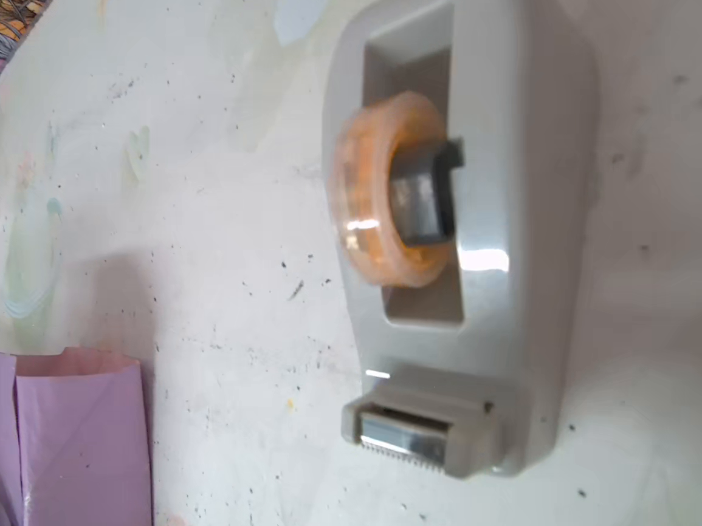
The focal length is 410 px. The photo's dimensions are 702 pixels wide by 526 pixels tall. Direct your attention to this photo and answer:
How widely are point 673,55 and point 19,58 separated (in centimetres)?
63.1

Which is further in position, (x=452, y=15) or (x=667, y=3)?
(x=667, y=3)

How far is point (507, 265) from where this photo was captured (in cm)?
9.6

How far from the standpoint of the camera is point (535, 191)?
95mm

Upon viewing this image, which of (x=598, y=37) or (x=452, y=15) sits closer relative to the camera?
(x=452, y=15)

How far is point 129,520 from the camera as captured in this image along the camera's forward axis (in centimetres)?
23.5

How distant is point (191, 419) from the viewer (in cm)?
22.9

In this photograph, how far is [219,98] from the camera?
0.757 ft

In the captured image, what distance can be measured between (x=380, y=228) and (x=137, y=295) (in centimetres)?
24.6

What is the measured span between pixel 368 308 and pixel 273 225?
92mm

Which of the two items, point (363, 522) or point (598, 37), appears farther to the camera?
point (363, 522)

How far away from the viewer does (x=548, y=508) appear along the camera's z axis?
122mm

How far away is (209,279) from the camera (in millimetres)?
226

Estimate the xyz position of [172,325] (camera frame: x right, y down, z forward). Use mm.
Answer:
(-117, 39, 248)

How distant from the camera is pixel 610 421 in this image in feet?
0.379

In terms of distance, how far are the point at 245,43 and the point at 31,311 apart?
0.420 metres

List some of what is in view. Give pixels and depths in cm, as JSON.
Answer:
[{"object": "tape dispenser", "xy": [532, 254], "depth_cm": 9.7}, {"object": "orange roll", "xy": [375, 192], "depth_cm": 9.5}]

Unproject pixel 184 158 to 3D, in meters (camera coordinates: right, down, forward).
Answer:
(-0.104, -0.059, 0.249)
